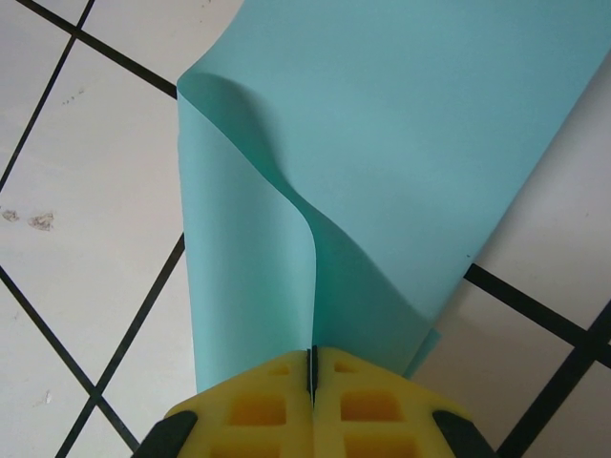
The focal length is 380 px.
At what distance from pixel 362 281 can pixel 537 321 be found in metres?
0.038

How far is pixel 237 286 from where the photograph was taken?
109 millimetres

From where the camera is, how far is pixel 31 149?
0.156 m

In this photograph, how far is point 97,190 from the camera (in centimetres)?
13.7

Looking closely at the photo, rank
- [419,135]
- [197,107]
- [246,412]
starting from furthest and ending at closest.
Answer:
[197,107] → [419,135] → [246,412]

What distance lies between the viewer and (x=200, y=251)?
0.375ft

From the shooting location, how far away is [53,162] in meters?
0.149

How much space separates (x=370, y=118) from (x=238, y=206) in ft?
0.146

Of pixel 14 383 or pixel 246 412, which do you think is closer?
pixel 246 412

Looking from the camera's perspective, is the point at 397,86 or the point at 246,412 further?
the point at 397,86

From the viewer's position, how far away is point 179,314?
0.380 ft

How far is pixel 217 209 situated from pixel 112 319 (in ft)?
0.181

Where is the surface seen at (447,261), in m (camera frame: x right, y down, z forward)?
(0.033, 0.007, 0.087)

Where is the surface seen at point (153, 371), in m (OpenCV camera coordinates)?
(-0.048, 0.044, 0.118)

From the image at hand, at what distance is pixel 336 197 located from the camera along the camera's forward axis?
0.098 m

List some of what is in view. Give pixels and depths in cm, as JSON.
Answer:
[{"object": "sheet", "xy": [401, 143], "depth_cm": 9.4}]

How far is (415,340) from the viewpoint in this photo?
8.8 cm

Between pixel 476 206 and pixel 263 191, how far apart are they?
0.056 meters
